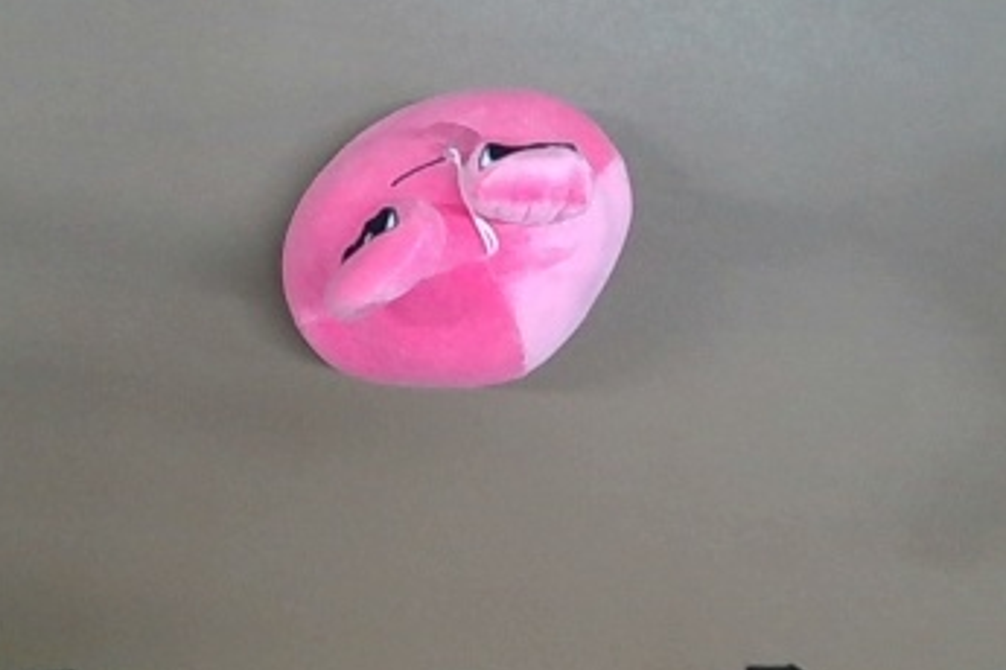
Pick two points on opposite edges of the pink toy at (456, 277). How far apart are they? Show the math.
True size ~ 14.8 cm
Endpoints: (456, 94), (456, 385)
Size in pixels = 385 - 94 = 291 px
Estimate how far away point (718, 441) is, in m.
0.70
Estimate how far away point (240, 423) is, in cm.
68.6
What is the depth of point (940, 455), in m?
0.70
